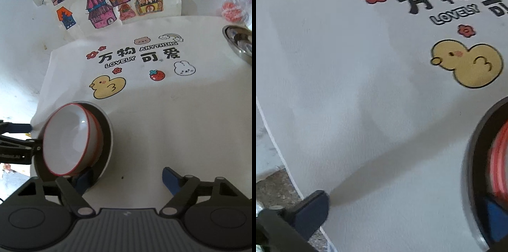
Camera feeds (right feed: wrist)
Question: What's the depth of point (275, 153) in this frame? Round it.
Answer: 72 centimeters

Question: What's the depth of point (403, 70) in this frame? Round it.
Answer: 23 centimeters

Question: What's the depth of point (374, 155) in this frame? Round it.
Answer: 19 centimeters

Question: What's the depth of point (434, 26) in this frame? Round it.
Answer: 25 centimeters

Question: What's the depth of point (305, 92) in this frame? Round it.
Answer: 22 centimeters

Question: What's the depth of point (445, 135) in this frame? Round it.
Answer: 20 centimeters

